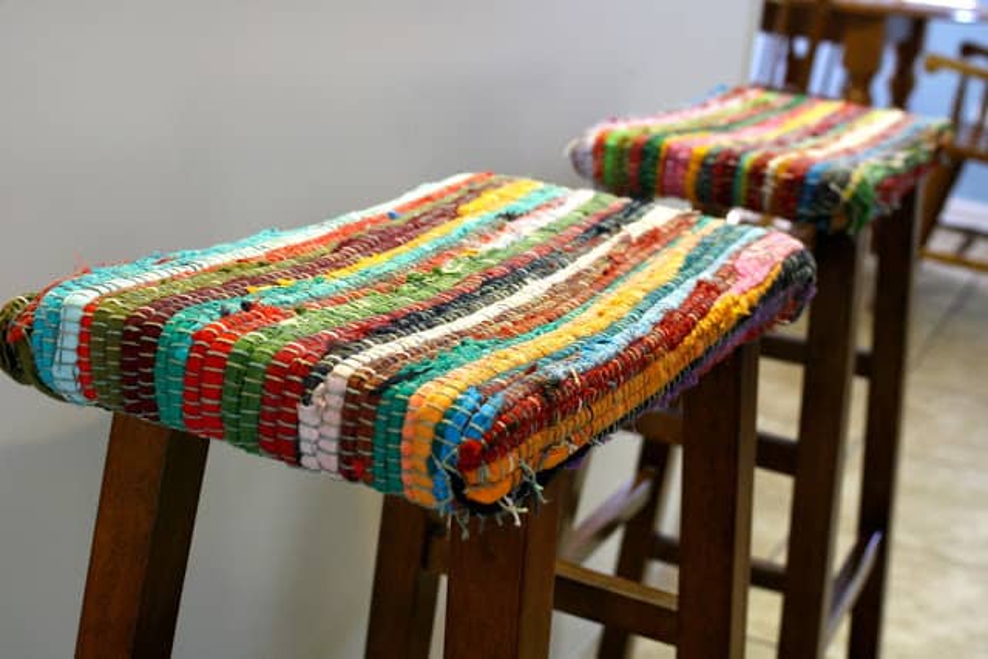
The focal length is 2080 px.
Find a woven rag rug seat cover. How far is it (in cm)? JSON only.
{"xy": [768, 155], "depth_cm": 220.9}
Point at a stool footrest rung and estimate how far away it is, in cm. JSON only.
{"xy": [764, 454], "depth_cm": 267.8}
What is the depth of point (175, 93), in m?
1.926
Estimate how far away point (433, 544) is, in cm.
223.1
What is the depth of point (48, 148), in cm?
182.1
